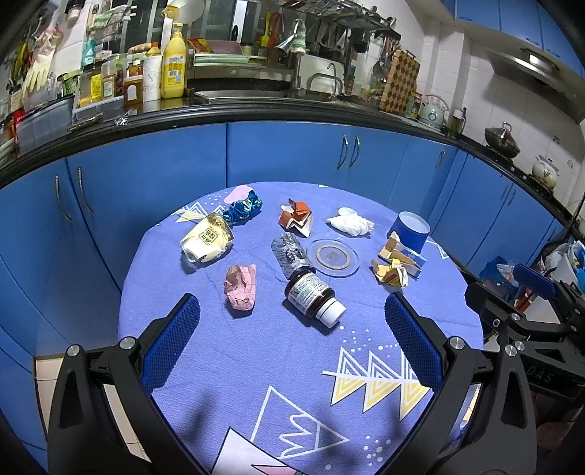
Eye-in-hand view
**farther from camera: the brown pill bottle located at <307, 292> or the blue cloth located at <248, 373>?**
the brown pill bottle

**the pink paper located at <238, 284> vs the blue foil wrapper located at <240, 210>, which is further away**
the blue foil wrapper

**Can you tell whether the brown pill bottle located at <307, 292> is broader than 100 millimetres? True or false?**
false

